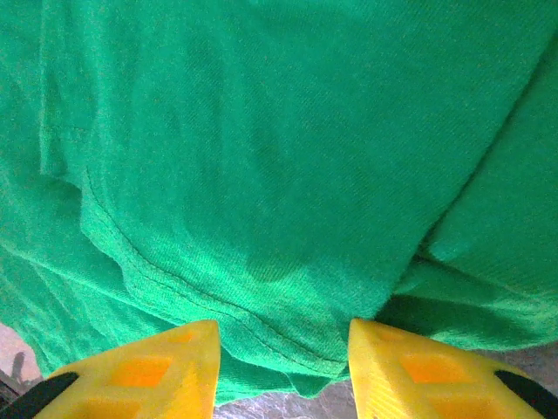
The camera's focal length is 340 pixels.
[request] What's the camera's distance to point [422, 27]? I need it in inches. Format: JSON
[reply] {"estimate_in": 2.6}
[request] What distance is there between point [452, 49] and point [480, 293]? I need it in inches. Format: JSON
[reply] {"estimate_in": 2.0}
[request] How far does point [452, 49] lie from the point of view of this shot? I need it in inches. Format: JSON
[reply] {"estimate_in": 2.5}
[request] Between point [480, 293] and point [146, 304], which is further from where the shot was taken? Format: JSON
[reply] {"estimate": "point [146, 304]"}
[request] Range to point [457, 149]? I need it in inches. Format: JSON
[reply] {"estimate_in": 2.7}
[request] point [467, 369] further than 5.4 inches from cam
Format: JSON
[reply] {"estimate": false}
